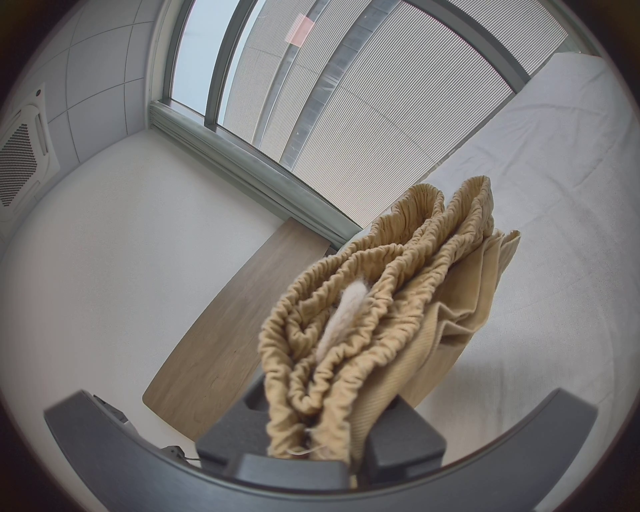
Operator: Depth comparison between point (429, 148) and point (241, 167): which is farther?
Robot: point (241, 167)
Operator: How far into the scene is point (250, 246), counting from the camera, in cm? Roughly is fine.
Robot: around 114 centimeters
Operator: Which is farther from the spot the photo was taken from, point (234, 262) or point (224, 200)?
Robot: point (224, 200)
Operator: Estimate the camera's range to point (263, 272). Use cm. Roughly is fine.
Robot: around 103 centimeters
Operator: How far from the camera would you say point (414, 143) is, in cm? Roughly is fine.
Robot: around 76 centimeters
